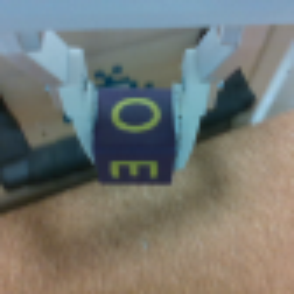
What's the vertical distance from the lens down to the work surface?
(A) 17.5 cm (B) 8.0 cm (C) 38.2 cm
C
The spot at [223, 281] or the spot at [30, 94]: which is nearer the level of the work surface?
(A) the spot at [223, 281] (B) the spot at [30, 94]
A
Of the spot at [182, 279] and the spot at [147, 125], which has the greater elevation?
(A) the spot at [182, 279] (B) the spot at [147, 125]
B
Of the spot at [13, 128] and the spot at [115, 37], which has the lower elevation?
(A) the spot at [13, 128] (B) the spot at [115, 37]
A
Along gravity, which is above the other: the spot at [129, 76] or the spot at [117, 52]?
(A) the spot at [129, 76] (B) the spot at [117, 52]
B
